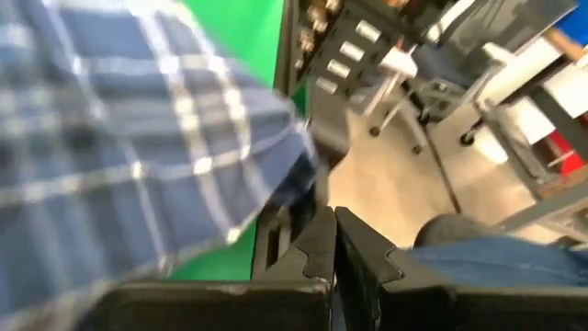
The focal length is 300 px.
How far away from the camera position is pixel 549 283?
427mm

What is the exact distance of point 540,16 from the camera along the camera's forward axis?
1.54 m

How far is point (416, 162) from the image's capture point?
2114mm

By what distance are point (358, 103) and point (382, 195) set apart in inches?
29.81

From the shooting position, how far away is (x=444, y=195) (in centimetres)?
204.5

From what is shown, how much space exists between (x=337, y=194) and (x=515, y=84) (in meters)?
1.69

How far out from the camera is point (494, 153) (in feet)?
8.87

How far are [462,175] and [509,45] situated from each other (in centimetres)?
103.3

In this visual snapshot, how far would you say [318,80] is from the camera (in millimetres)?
603

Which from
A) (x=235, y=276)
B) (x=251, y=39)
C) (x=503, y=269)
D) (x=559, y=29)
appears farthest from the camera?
(x=559, y=29)

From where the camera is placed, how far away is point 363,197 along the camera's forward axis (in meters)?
1.59

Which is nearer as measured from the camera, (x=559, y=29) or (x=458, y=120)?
(x=559, y=29)

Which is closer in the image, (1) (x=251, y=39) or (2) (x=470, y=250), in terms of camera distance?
(1) (x=251, y=39)

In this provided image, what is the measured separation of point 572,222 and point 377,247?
2.15 metres

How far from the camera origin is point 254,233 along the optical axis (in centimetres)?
15.1

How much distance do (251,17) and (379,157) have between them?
5.616 feet

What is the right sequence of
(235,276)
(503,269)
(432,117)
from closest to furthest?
(235,276)
(503,269)
(432,117)

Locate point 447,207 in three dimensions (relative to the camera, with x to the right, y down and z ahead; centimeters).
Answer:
(101.0, 25.7, 197.6)

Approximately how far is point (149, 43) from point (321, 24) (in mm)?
500

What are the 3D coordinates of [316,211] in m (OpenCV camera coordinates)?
(0.009, 0.019, 0.131)

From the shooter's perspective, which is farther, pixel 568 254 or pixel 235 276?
pixel 568 254

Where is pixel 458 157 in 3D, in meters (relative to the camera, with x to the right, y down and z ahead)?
(1.379, -0.095, 2.514)

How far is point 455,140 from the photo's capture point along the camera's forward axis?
8.837 feet
